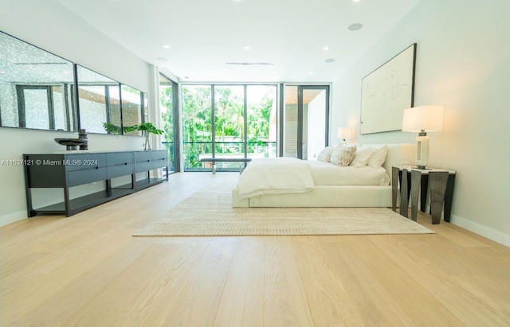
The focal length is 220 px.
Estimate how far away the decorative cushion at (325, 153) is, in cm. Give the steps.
Edges: (327, 146), (323, 162)
Physical size ≈ 30.1 cm
Size in the image = √((327 − 323)² + (162 − 146)²) = 16 px
Distance = focal length × physical size ÷ size in the image = 220 × 30.1 ÷ 16 = 413.9 cm
